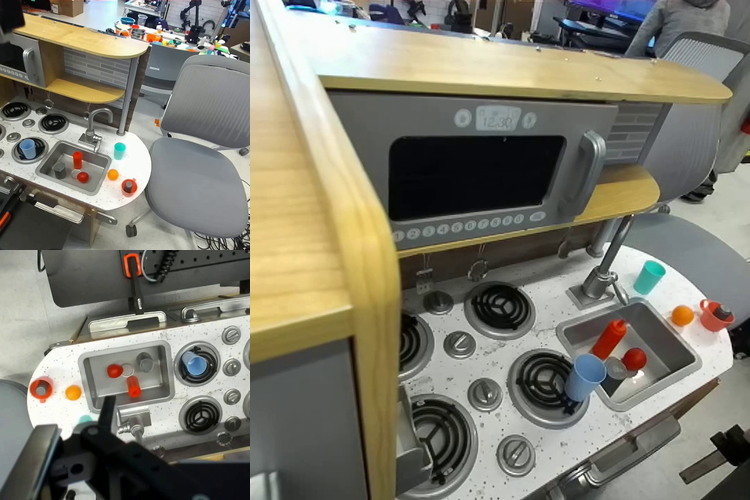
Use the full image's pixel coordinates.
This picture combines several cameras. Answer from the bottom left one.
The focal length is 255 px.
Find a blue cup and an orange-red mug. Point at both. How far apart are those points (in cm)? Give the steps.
Blue cup: at (193, 364), depth ≈ 61.8 cm
Orange-red mug: at (34, 393), depth ≈ 65.0 cm
Offset across the image ≈ 40.6 cm
Depth offset = 65.0 − 61.8 = 3.2 cm
Distance = √(offset across the image² + depth offset²) = √(40.6² + 3.2²) = 40.7 cm
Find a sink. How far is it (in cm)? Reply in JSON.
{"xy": [168, 368], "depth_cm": 69.3}
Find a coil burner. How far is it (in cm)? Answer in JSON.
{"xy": [212, 362], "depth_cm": 69.7}
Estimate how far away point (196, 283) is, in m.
0.49
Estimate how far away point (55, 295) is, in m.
0.48
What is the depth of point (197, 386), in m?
0.71
